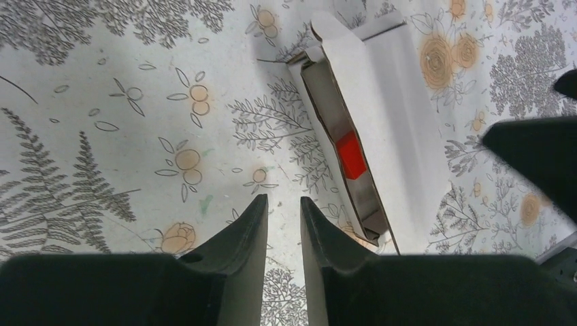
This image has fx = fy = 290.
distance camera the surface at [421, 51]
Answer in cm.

23.3

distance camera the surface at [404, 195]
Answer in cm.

15.0

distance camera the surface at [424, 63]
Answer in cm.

23.7

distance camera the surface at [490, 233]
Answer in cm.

29.7

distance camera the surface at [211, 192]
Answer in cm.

16.6

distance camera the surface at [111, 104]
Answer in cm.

14.1

